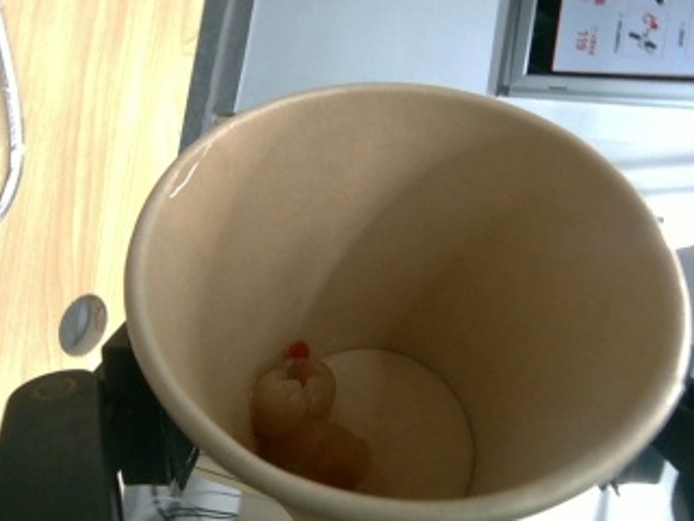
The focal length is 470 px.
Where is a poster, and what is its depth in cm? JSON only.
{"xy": [671, 35], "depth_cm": 125.4}
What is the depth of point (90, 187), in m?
0.356
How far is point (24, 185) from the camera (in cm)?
30.3
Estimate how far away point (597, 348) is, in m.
0.083
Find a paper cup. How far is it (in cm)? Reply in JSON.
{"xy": [406, 294], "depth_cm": 15.4}
